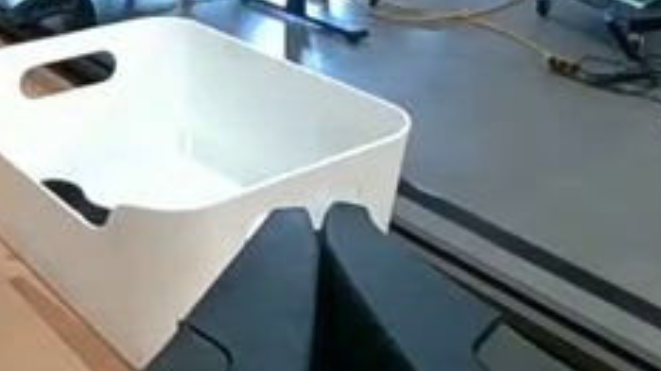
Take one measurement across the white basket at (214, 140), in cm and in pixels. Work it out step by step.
True size ≈ 16.2 cm
Edge pixels: (5, 240), (302, 69)
Size in the image = sqrt((302 - 5)^2 + (240 - 69)^2) = 343 px
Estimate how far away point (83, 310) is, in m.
0.384
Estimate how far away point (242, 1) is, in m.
3.845
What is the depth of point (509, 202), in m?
2.336
